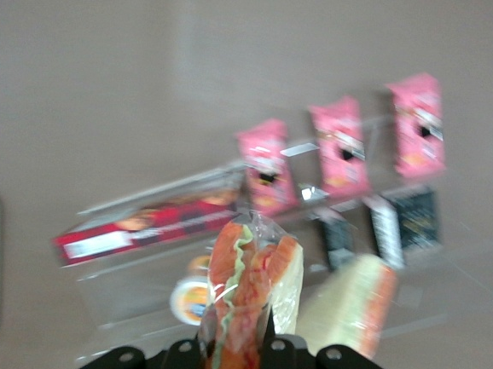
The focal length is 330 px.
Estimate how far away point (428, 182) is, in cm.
50.3
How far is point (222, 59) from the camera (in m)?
0.468
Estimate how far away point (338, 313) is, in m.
0.321
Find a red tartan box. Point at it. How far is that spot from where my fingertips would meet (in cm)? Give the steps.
Where the fingertips would meet: at (243, 317), depth: about 15.5 cm
Red tartan box: at (173, 219), depth: about 40.2 cm
Ahead = object depth - fingertip depth = 40.2 - 15.5 = 24.7 cm
Right of the fingertips: about -10.1 cm
Down from the fingertips: about -3.6 cm
Distance = sqrt(ahead^2 + right^2 + down^2) = sqrt(24.7^2 + (-10.1)^2 + (-3.6)^2) = 26.9 cm
